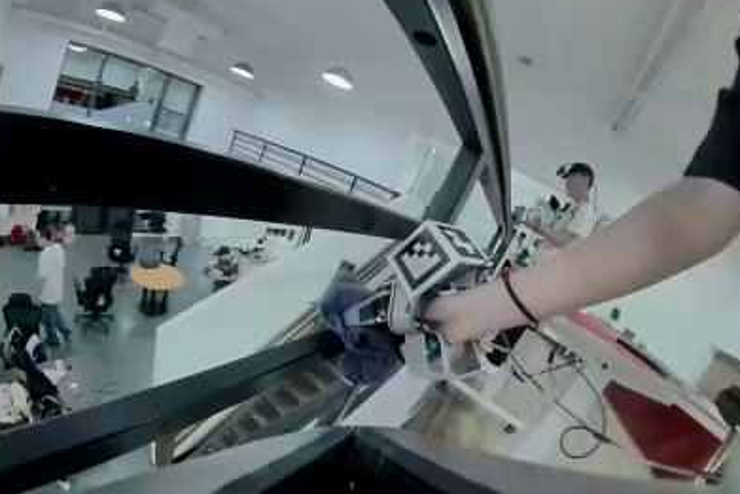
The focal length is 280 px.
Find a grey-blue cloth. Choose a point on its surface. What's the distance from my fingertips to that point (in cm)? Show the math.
Where the fingertips would meet: at (369, 415), depth ≈ 11.0 cm
Grey-blue cloth: at (371, 347), depth ≈ 35.6 cm
Ahead = object depth - fingertip depth = 35.6 - 11.0 = 24.6 cm
Right of the fingertips ≈ 2.0 cm
Down from the fingertips ≈ 2.7 cm
Total distance = √(ahead² + right² + down²) = √(24.6² + 2.0² + 2.7²) = 24.8 cm
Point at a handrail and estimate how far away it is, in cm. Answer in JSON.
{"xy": [110, 434], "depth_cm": 16.7}
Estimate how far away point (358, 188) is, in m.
6.090
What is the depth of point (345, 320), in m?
0.389
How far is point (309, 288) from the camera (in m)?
3.275
